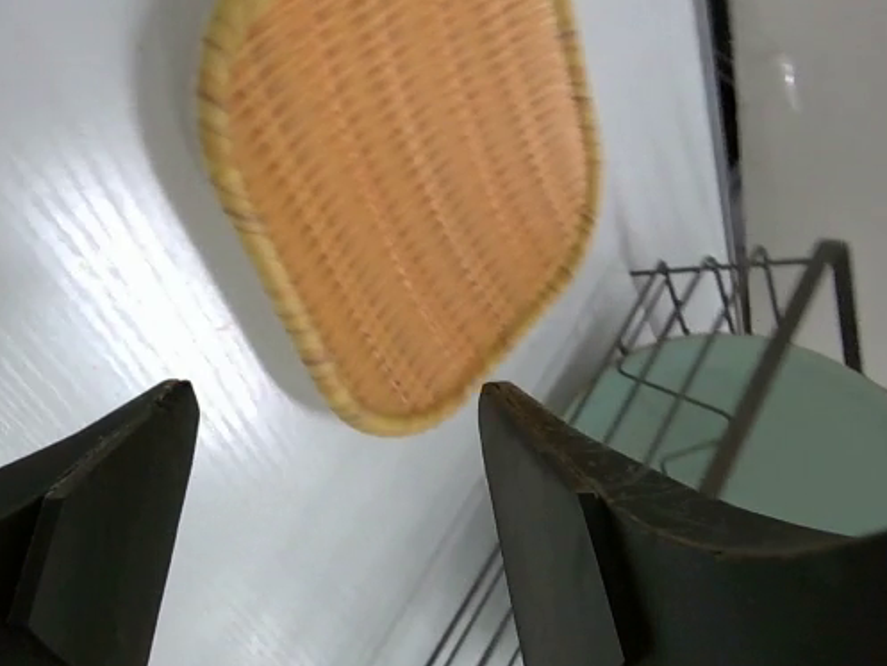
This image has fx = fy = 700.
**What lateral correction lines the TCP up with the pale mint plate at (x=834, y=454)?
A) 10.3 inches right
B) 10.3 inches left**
A

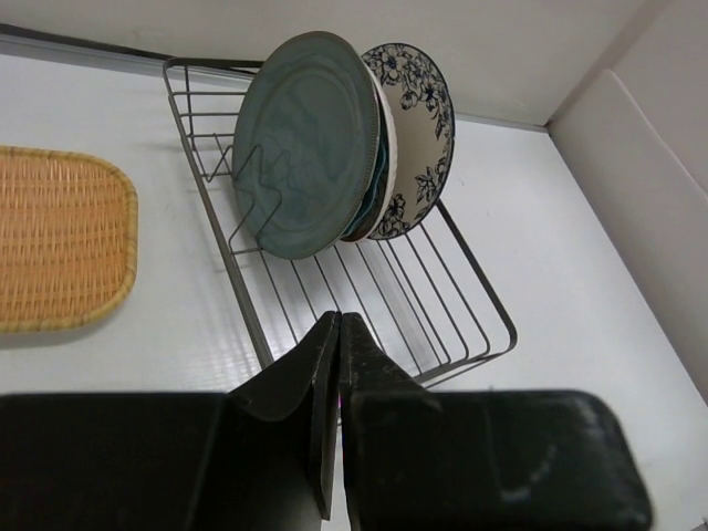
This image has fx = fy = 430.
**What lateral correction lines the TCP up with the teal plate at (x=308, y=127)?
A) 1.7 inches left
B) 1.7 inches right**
A

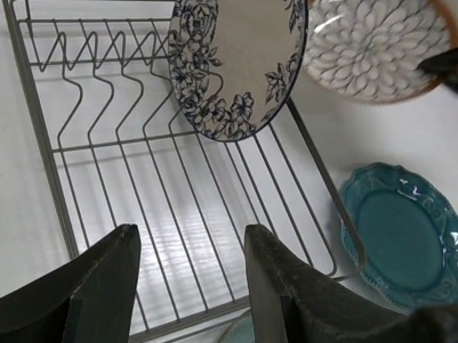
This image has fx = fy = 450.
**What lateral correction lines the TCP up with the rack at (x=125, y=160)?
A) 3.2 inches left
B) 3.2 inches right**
A

